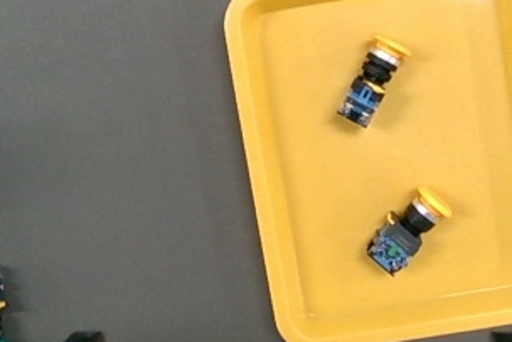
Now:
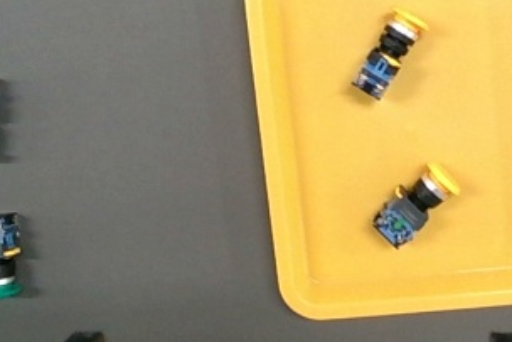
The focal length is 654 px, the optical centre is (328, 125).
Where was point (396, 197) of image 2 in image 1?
[388, 224]
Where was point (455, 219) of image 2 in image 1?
[448, 242]
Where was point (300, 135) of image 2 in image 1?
[288, 167]
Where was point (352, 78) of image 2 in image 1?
[338, 107]
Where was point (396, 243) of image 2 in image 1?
[391, 270]
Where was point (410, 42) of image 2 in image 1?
[392, 69]
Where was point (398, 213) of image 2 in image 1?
[391, 239]
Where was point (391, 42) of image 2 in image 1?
[374, 70]
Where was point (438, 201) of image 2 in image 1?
[431, 225]
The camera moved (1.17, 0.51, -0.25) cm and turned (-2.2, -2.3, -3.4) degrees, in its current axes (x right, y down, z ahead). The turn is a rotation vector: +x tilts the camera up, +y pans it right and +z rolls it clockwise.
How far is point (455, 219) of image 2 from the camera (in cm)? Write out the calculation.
In image 1: (448, 242)
Lens distortion: small
Without the rotation = (448, 242) rotated by (2.2, 2.3, 3.4) degrees = (468, 225)
Disparity in x = 468 - 455 = 13 px
Pixels from centre = 468 - 328 = 140 px
Depth = (focal length * move right - pixels from centre * move ahead) / disparity = (654 * 1.17 - 140 * (-0.25)) / 13 = (765.18 - (-35)) / 13 = 800.18 / 13 = 61.6 cm
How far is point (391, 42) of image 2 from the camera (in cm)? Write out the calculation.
In image 1: (374, 70)
Lens distortion: small
Without the rotation = (374, 70) rotated by (2.2, 2.3, 3.4) degrees = (405, 48)
Disparity in x = 405 - 391 = 14 px
Pixels from centre = 405 - 328 = 77 px
Depth = (focal length * move right - pixels from centre * move ahead) / disparity = (654 * 1.17 - 77 * (-0.25)) / 14 = (765.18 - (-19.25)) / 14 = 784.43 / 14 = 56.0 cm
